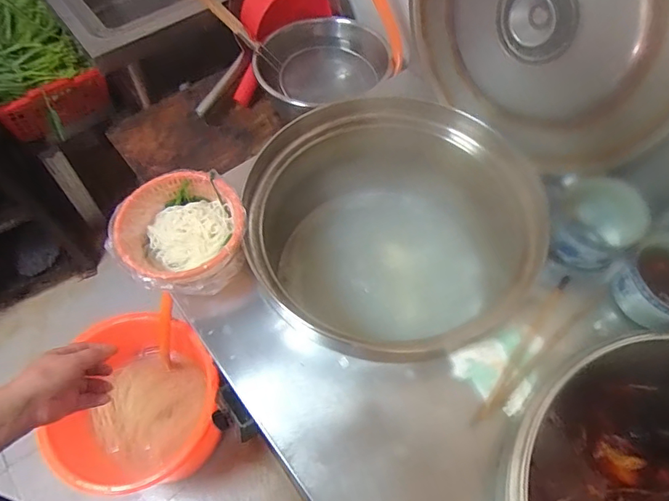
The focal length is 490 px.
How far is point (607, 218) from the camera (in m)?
0.67
